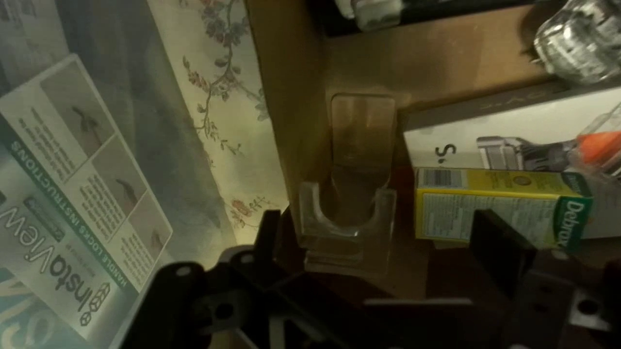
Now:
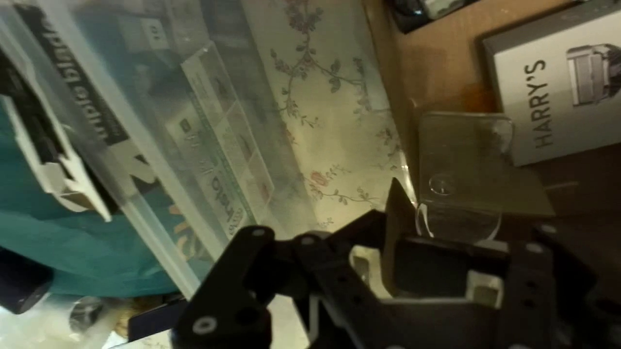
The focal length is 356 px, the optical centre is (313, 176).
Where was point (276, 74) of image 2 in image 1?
[190, 87]
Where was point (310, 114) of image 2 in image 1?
[232, 139]
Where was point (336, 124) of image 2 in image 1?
[263, 156]
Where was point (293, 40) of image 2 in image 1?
[211, 52]
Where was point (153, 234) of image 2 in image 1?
out of view
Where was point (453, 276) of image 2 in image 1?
on the gripper
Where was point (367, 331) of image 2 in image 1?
on the gripper
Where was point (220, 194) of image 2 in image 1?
[67, 277]
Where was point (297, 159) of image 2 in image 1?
[215, 184]
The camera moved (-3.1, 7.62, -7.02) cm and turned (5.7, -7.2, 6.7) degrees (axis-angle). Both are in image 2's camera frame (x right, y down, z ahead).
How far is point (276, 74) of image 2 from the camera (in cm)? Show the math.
Same point in image 1: (190, 87)
Lens distortion: small
With the camera's turn undone = (190, 87) rotated by (-5.7, 7.2, -6.7) degrees = (233, 138)
Parallax in y = 138 - 74 = 64 px
Pixels from centre = 138 - 176 = -38 px
Depth = (focal length · move down - pixels from centre · move ahead) / parallax = (356 · 7.62 - (-38) · (-7.02)) / 64 = (2712.72 - 266.76) / 64 = 2445.96 / 64 = 38.2 cm
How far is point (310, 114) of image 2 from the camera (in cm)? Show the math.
Same point in image 1: (232, 139)
Lens distortion: small
With the camera's turn undone = (232, 139) rotated by (-5.7, 7.2, -6.7) degrees = (277, 182)
Parallax in y = 182 - 114 = 68 px
Pixels from centre = 182 - 176 = 6 px
Depth = (focal length · move down - pixels from centre · move ahead) / parallax = (356 · 7.62 - 6 · (-7.02)) / 68 = (2712.72 - (-42.12)) / 68 = 2754.84 / 68 = 40.5 cm
